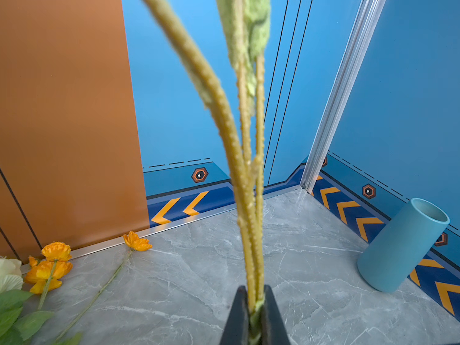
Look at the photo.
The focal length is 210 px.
Can you measure the vase near (395, 253) to the thin stem near (130, 251) in mm? Tell me briefly.
About 588mm.

What would a ruler say the vase is, lengthwise in mm? Answer in a sentence.
That's around 223mm.

How far from the camera would you say the vase is in mm? Tell me briefly.
449mm.

Camera-to-green leaf near (30, 323) range in mm? Tell me briefly.
Around 306mm.

What is the distance between the camera and the thin stem near (130, 251) in mm? Answer in a sentence.
I'd say 463mm.

